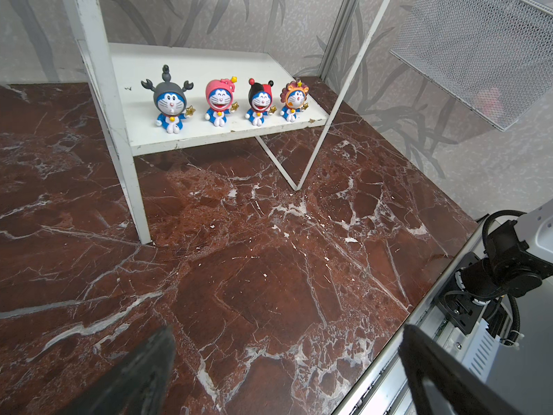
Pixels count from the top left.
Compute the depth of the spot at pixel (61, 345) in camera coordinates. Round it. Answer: 10 inches
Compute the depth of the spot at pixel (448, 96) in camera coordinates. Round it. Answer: 25 inches
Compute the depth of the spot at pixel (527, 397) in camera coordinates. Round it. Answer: 14 inches
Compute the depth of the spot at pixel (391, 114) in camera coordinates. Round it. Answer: 31 inches
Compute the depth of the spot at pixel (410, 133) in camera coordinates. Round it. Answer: 29 inches
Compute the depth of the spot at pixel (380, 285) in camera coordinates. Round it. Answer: 16 inches
